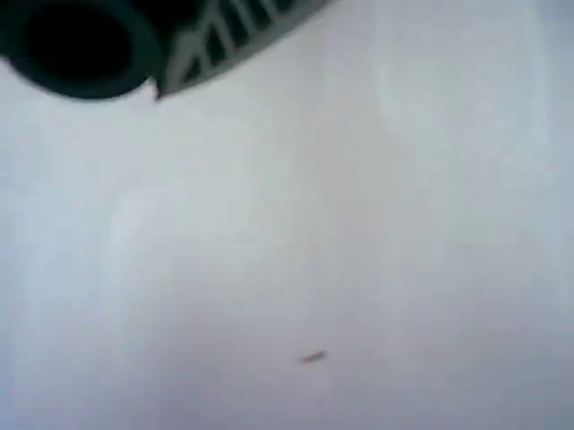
- What's the camera's distance to the spot at pixel x=408, y=34? Don't use digits.
- twenty centimetres
- Depth reading at the spot at pixel x=552, y=48? Don't use digits.
- nineteen centimetres
- I need to know if the spot at pixel x=151, y=215 is closer than 40 centimetres to the camera.
- yes
- camera to the spot at pixel x=69, y=199 distance pls
Don't use digits.
- twenty-four centimetres
- How far back from the lens is the spot at pixel x=227, y=83? Don't use digits.
- twenty-two centimetres
- Does the spot at pixel x=164, y=175 lie beyond 40 centimetres of the camera?
- no
- What's the 3D distance the spot at pixel x=69, y=199 to the spot at pixel x=552, y=48? Don't use digits.
- twenty-seven centimetres
- What's the camera depth reading for the spot at pixel x=529, y=337? Don't use digits.
- twenty-three centimetres
